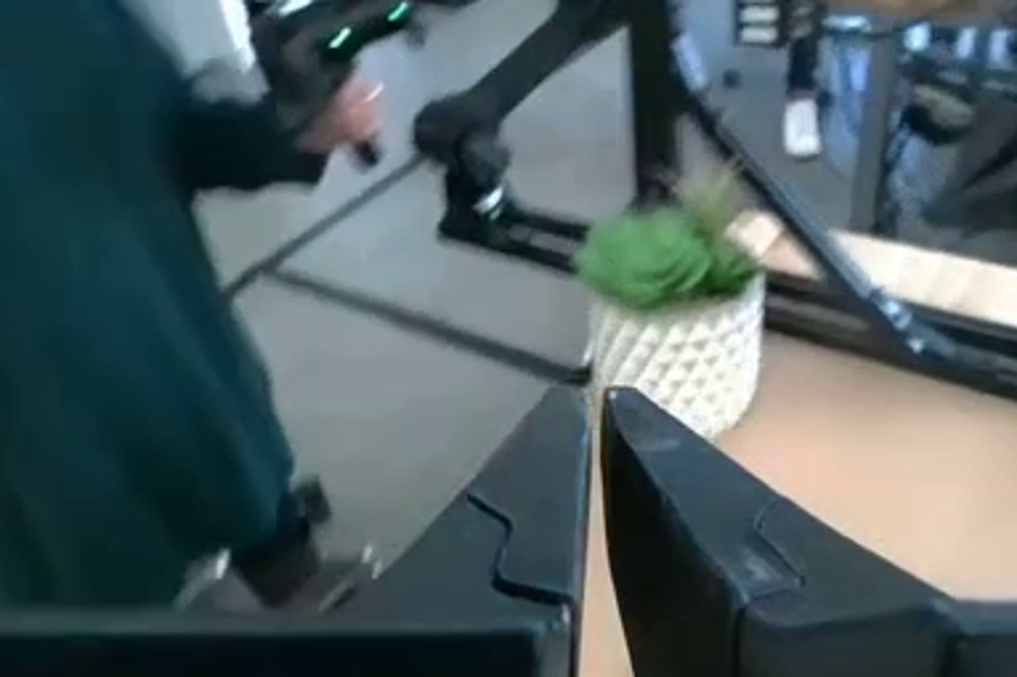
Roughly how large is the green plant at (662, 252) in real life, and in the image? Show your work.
Physical span: about 11.4 cm
Endpoints: (581, 275), (727, 235)
Span in the image = sqrt((727 - 581)^2 + (275 - 235)^2) = 151 px
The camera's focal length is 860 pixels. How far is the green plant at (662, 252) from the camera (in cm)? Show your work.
Distance from the camera = focal length * physical span / span in the image = 860 * 11.4 / 151 = 64.9 cm
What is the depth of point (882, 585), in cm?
6.1
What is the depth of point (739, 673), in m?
0.061
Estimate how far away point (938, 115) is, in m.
0.495
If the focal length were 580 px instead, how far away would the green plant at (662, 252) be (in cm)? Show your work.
Distance from the camera = focal length * physical span / span in the image = 580 * 11.4 / 151 = 43.8 cm
